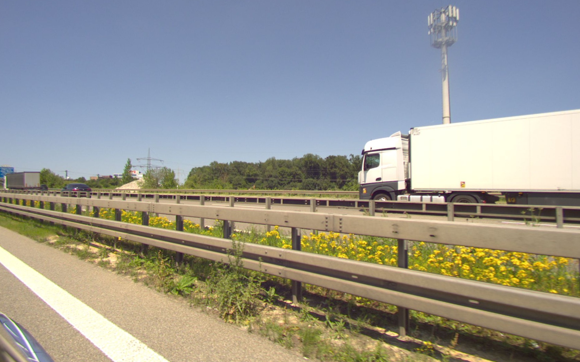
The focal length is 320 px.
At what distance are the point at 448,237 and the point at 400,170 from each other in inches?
538

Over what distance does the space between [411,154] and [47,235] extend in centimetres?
1459

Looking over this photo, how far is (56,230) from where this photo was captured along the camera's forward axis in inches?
398

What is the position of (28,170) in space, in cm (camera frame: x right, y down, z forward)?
(-4793, -197, 5786)

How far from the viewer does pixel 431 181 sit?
48.7 feet

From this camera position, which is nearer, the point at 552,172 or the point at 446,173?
the point at 552,172

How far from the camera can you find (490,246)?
2521mm

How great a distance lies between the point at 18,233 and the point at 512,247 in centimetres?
1270

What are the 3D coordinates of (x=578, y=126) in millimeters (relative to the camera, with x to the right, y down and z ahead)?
(10115, -1873, 11625)

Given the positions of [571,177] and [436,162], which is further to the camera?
[436,162]

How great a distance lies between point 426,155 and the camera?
14.9 metres

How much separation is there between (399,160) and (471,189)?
3230 millimetres

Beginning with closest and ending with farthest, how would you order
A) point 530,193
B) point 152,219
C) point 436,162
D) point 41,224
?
point 152,219
point 41,224
point 530,193
point 436,162

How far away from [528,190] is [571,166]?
149 centimetres

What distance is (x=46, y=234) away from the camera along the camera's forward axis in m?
9.50

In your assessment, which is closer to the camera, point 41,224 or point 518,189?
point 41,224

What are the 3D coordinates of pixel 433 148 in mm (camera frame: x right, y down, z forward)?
(6478, -1431, 14782)

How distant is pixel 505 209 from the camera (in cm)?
487

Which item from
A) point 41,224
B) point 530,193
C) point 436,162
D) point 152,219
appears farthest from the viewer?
point 436,162

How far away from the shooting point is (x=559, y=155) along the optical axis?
39.3 ft

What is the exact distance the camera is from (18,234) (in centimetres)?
987

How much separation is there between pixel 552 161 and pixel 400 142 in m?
5.77

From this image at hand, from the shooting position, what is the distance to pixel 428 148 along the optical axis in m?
14.9
